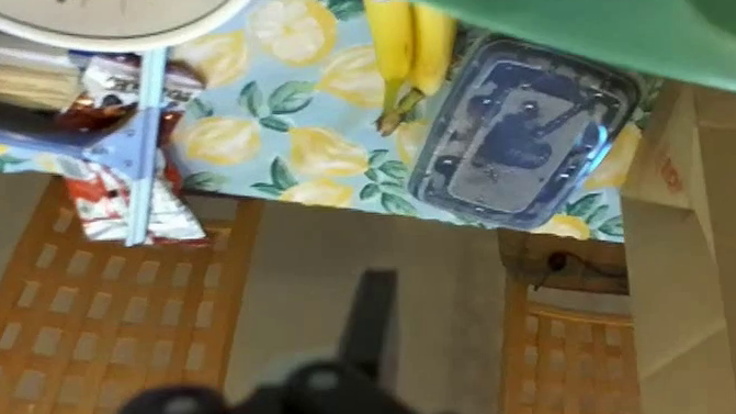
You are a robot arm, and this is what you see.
> Depth to the spot at (304,90), please.
76.6 centimeters.
> Could you estimate how far the spot at (142,268) is from the camera?
137.9 centimeters.
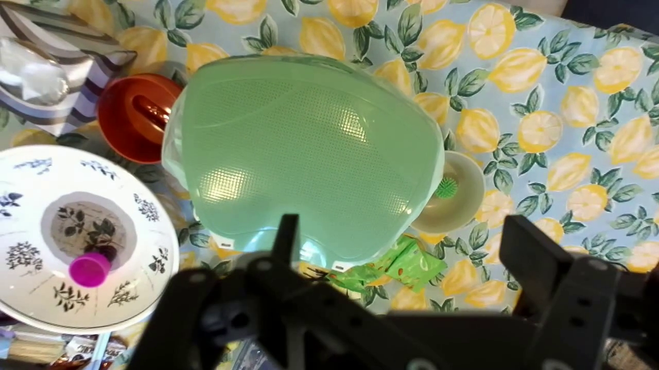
> Depth to the spot at (508,337), please.
8.9 centimeters.
> Could you estimate how far the spot at (449,279) is from the camera?
75.3 centimeters.
